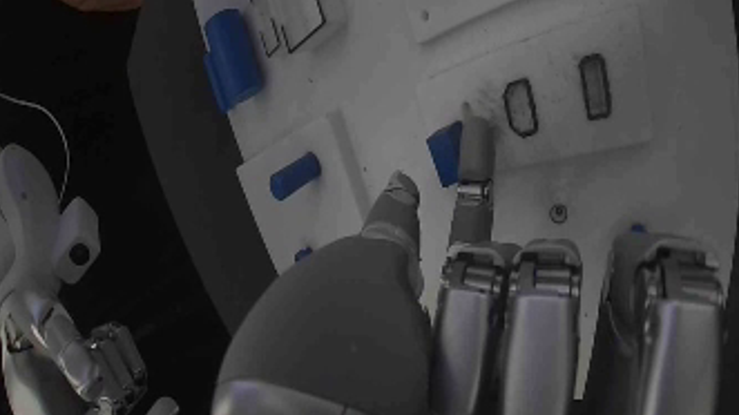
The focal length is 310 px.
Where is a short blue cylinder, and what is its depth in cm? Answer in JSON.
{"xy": [231, 61], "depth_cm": 20.1}
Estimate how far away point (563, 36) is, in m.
0.118
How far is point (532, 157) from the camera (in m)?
0.148
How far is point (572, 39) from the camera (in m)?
0.117
